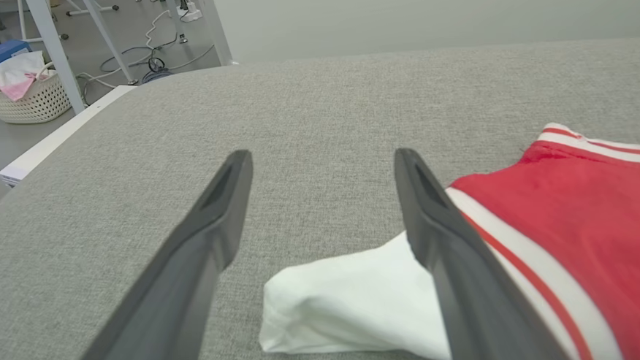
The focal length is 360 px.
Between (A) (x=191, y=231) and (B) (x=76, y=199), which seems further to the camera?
(B) (x=76, y=199)

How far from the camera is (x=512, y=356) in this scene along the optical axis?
0.189 ft

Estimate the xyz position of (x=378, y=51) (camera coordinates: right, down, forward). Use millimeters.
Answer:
(102, -227, 607)

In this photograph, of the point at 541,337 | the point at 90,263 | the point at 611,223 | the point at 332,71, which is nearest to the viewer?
the point at 541,337

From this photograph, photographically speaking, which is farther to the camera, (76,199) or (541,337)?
(76,199)

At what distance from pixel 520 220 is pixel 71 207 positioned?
0.29m

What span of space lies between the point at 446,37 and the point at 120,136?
19.99 inches

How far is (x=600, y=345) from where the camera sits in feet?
0.40

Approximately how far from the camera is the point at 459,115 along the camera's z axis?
25.0cm

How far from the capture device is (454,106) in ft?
0.85

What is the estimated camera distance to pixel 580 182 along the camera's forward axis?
174mm

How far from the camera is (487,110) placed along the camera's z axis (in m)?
0.25

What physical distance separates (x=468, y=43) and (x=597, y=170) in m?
0.46

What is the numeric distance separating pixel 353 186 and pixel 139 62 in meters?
1.50

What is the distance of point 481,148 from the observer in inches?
8.77

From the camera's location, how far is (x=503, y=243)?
0.15 metres

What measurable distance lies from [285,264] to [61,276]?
139 millimetres

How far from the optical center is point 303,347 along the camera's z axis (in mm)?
160

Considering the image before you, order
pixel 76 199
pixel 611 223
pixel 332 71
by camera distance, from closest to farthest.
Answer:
pixel 611 223
pixel 76 199
pixel 332 71

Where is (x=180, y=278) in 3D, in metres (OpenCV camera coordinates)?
(-0.026, 0.018, 0.068)

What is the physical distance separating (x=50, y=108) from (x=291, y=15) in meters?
1.02

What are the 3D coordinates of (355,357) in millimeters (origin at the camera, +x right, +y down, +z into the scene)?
(14, 73, 156)

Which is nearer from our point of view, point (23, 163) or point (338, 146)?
point (338, 146)
